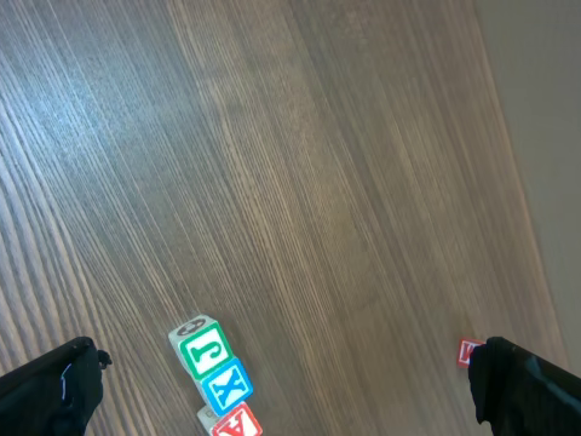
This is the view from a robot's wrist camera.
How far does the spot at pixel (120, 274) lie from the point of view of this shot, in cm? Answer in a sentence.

The distance from the camera to the spot at pixel (120, 274) is 26.3 cm.

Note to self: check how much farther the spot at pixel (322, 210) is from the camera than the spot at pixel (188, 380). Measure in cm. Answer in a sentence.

The additional distance from the camera to the spot at pixel (322, 210), beyond the spot at pixel (188, 380), is 6.6 cm.

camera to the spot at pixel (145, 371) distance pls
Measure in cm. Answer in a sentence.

In camera coordinates, the spot at pixel (145, 371) has a depth of 26.8 cm.

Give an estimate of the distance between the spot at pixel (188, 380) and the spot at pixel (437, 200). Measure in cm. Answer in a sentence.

A string stretched from the spot at pixel (188, 380) to the spot at pixel (437, 200) would measure 30.5 cm.

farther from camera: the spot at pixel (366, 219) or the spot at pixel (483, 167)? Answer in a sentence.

Checking the spot at pixel (366, 219) against the spot at pixel (483, 167), the farther from the camera turns out to be the spot at pixel (483, 167).

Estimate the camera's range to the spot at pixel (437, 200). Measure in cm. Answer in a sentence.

The range from the camera to the spot at pixel (437, 200) is 42.3 cm.

